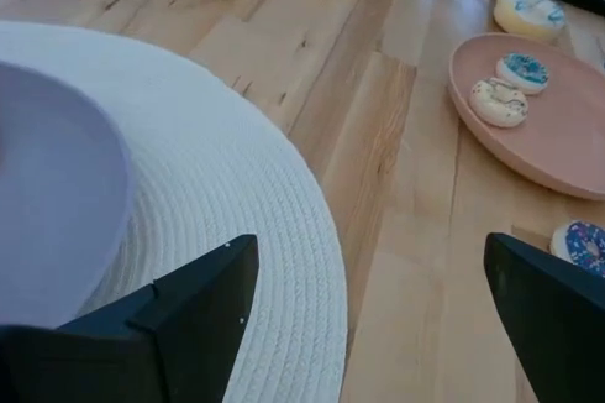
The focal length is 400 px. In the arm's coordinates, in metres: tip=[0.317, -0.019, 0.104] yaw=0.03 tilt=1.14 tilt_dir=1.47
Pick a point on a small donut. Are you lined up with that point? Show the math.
Small donut: pixel (584, 244)
Where the gripper would land, going straight down: (305, 375)
Offset right in the image ≈ 0.170 m
Offset up in the image ≈ 0.086 m
Image right, in the arm's axes = (cos(yaw), sin(yaw)) = (cos(0.03), sin(0.03)) = (1.000, 0.030)
Image up, in the arm's axes = (-sin(yaw), cos(yaw)) = (-0.030, 1.000)
Move = offset right × image right + offset up × image up = 0.170 × (1.000, 0.030) + 0.086 × (-0.030, 1.000) = (0.167, 0.091) m
Target = tip + move = (0.317, -0.019) + (0.167, 0.091) = (0.484, 0.072) m
Length of the move = √(0.167² + 0.091²) = 0.190 m
Lined up (within 0.02 m)? 0.190 ≥ 0.02, so no
